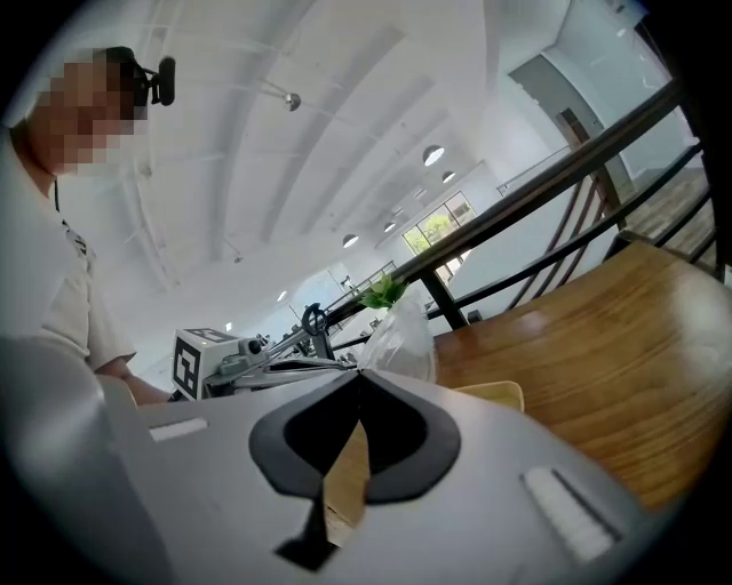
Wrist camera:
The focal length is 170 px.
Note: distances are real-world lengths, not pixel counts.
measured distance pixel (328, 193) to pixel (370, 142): 6.0 feet
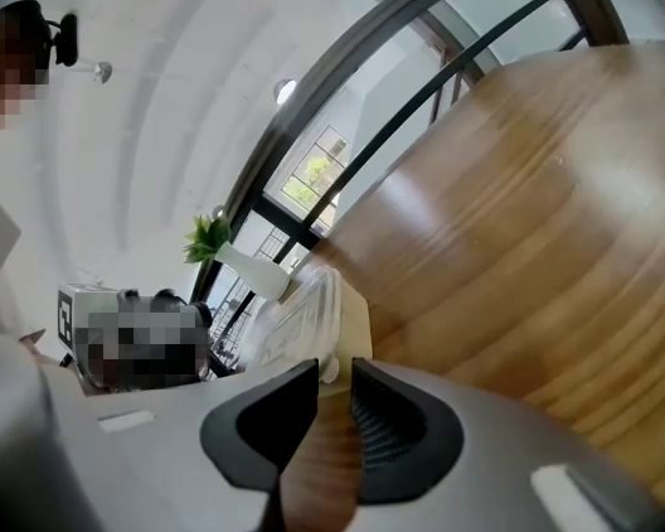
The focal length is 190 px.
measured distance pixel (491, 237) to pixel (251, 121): 19.8 feet
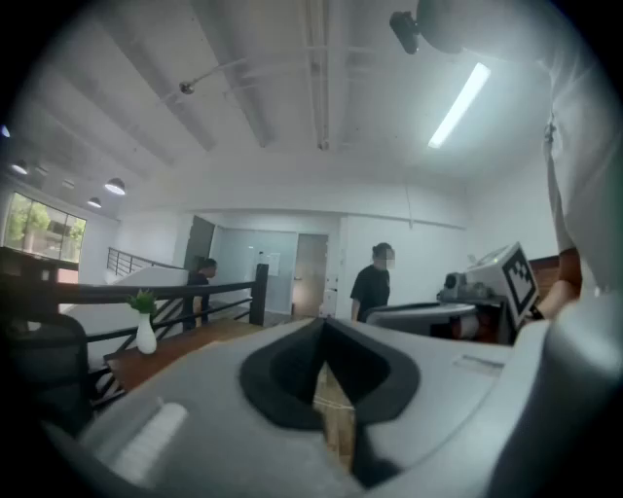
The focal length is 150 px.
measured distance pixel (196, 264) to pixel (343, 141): 11.8 feet
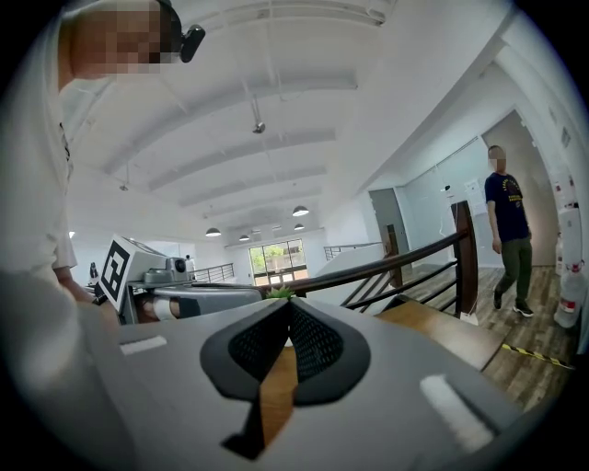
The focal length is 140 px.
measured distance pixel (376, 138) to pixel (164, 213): 21.9 feet
